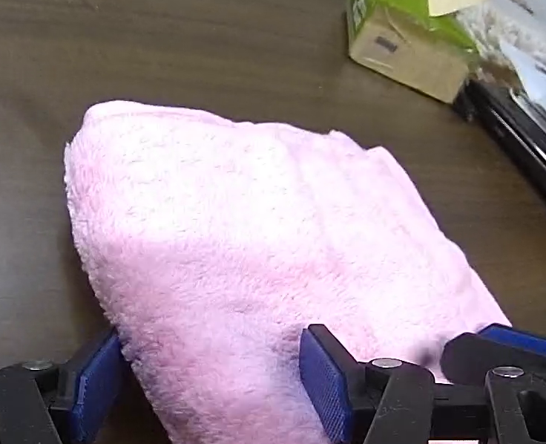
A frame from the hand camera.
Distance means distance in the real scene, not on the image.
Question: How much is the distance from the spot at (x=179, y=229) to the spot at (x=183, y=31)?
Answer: Measured in 3D, the distance from the spot at (x=179, y=229) to the spot at (x=183, y=31) is 0.225 metres.

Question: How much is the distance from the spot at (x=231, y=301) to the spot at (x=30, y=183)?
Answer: Measured in 3D, the distance from the spot at (x=231, y=301) to the spot at (x=30, y=183) is 0.101 metres.

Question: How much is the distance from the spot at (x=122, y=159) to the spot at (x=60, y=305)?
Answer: Measured in 3D, the distance from the spot at (x=122, y=159) to the spot at (x=60, y=305) is 0.051 metres.

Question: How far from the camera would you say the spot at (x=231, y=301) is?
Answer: The camera is separated from the spot at (x=231, y=301) by 0.145 metres.

